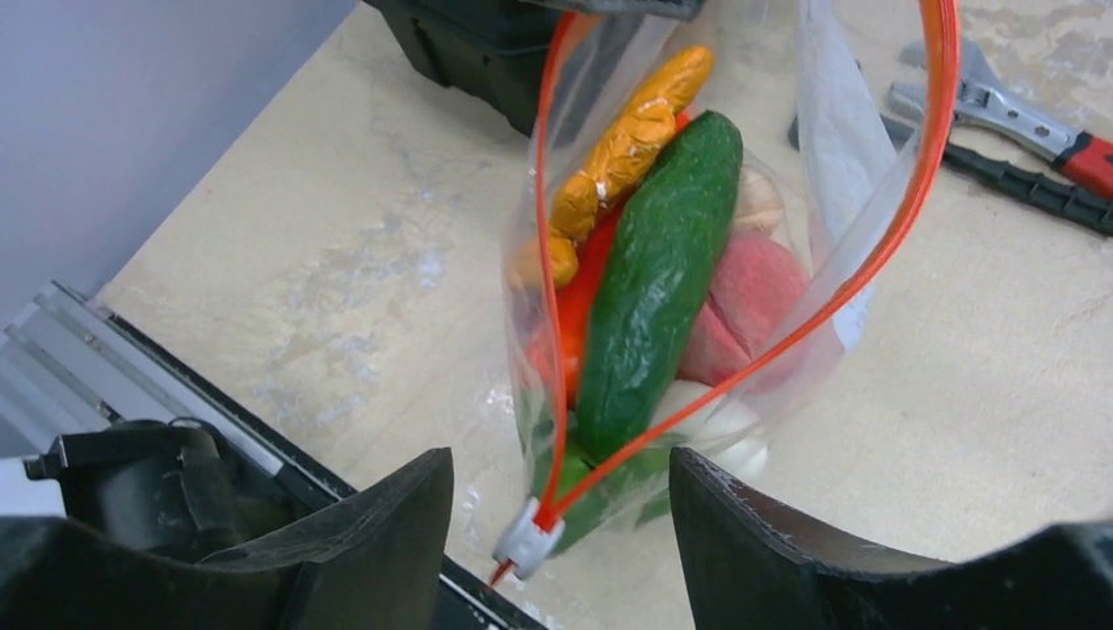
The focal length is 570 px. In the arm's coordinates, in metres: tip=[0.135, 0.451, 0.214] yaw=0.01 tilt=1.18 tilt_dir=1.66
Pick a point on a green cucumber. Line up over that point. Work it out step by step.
Green cucumber: at (673, 223)
Where the gripper would land: (622, 533)
Error right in the image ≈ 0.038 m
Error up in the image ≈ 0.102 m
Image right, in the arm's axes = (cos(yaw), sin(yaw)) = (cos(0.01), sin(0.01)) = (1.000, 0.010)
Image up, in the arm's axes = (-sin(yaw), cos(yaw)) = (-0.010, 1.000)
Move = error right · image right + error up · image up = 0.038 · (1.000, 0.010) + 0.102 · (-0.010, 1.000) = (0.037, 0.102) m
Goal = tip + move = (0.135, 0.451) + (0.037, 0.102) = (0.172, 0.553) m
Distance to move = √(0.037² + 0.102²) = 0.109 m
Lined up to begin with (within 0.02 m)? 0.109 ≥ 0.02, so no
